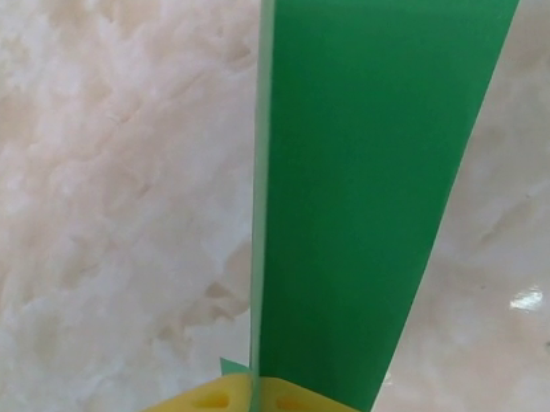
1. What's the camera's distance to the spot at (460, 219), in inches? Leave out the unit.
7.9
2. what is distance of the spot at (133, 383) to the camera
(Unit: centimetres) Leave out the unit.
26.4
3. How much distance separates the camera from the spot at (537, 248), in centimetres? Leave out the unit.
18.6
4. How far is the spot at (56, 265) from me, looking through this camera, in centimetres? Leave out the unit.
30.0
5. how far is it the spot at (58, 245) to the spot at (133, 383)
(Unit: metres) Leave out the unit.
0.094
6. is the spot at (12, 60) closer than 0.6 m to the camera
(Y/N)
Y
